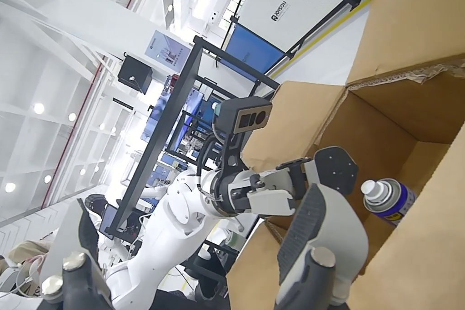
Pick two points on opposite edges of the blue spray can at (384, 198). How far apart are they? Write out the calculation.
Real size ≈ 4.5 cm
Endpoints: (374, 214), (396, 180)
Size in pixels = √((396 - 374)² + (214 - 180)²) = 40 px
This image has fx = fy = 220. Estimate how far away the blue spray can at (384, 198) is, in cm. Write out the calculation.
Depth = focal length × real size / size in pixels = 220 × 4.5 / 40 = 24.8 cm
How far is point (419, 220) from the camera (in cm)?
14.6
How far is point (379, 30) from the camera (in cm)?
25.4
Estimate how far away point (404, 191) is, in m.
0.231
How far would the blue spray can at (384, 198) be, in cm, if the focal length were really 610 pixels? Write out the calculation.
Depth = focal length × real size / size in pixels = 610 × 4.5 / 40 = 68.6 cm
